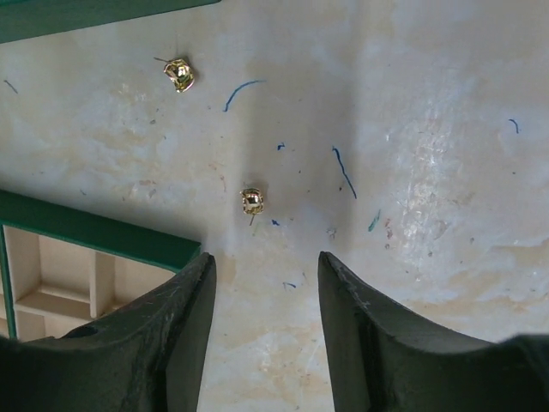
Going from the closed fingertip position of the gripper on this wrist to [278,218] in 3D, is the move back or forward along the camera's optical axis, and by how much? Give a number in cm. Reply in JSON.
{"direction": "forward", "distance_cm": 2.1}

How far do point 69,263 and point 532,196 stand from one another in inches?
8.74

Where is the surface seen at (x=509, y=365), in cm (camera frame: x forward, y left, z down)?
(3.5, -2.3, 1.5)

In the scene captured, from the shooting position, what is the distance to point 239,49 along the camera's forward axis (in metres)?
0.145

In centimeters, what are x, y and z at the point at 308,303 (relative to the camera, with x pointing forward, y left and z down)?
(18.5, -1.7, 4.9)

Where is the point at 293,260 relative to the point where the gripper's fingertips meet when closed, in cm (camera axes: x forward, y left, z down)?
(2.8, -1.2, 0.4)

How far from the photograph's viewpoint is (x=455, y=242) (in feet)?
0.529

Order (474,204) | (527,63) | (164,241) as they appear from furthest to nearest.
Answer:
(164,241), (474,204), (527,63)

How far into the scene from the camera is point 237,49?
0.475ft

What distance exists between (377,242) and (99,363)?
137 mm

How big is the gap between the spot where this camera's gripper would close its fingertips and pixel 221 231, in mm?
37

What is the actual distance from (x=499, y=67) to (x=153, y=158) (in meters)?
0.143

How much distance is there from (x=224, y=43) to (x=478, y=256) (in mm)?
140

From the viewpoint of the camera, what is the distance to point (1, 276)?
0.579 feet

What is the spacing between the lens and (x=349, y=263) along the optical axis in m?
0.173

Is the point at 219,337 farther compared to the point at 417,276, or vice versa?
the point at 219,337

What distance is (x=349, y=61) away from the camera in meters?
0.140

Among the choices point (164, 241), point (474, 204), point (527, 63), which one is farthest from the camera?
point (164, 241)

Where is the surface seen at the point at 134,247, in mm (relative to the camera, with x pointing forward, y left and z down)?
(167, 63, 19)

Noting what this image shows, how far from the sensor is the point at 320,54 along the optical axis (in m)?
0.141

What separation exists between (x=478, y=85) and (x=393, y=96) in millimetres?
31

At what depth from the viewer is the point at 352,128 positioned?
15.0cm

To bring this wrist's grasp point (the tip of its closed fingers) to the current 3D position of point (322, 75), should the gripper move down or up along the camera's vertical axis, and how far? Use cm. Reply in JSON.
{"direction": "up", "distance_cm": 7.2}

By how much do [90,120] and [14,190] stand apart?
0.199ft

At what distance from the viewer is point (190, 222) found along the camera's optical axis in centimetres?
17.7

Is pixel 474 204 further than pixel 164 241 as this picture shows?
No
